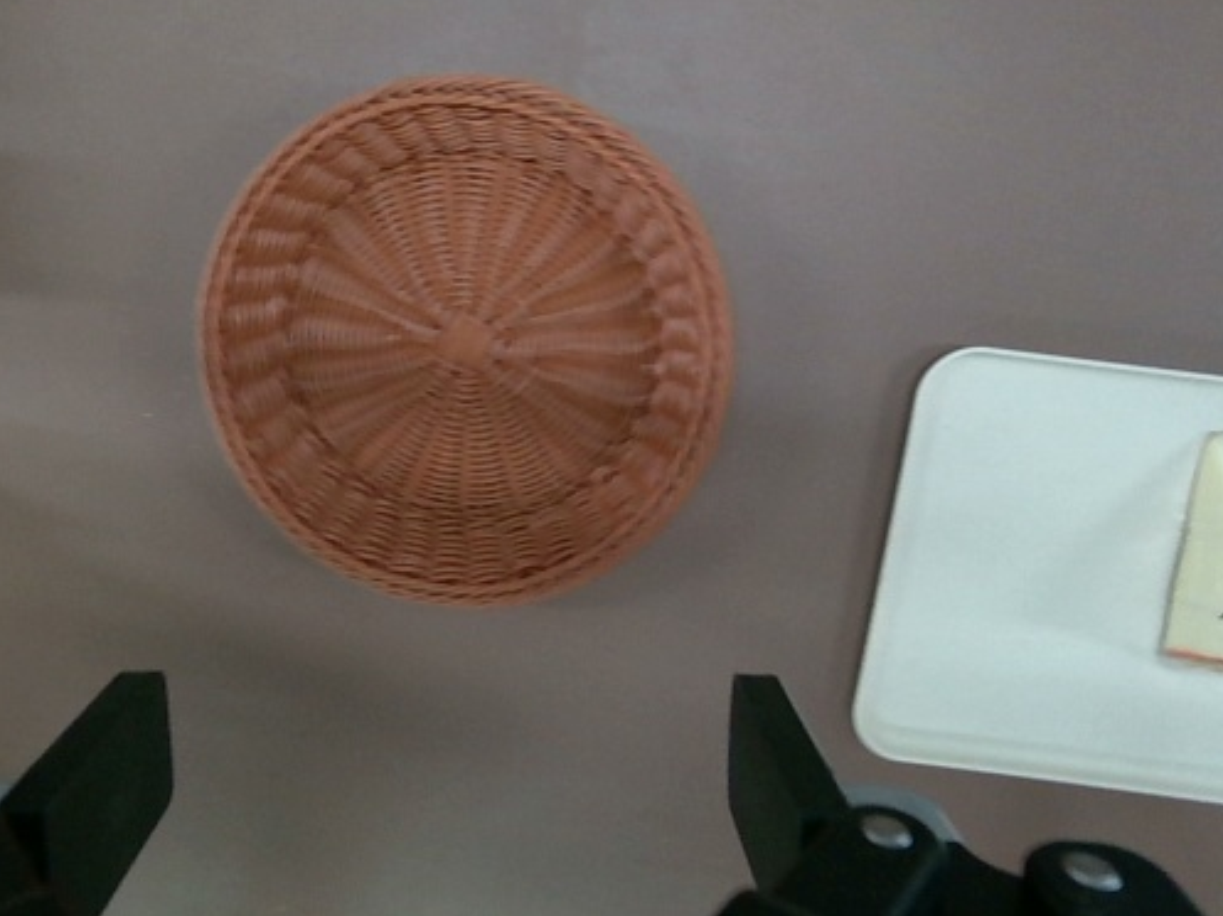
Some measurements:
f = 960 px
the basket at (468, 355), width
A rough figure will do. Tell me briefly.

That'd be about 29 cm.

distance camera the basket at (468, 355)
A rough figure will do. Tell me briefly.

Close to 56 cm.

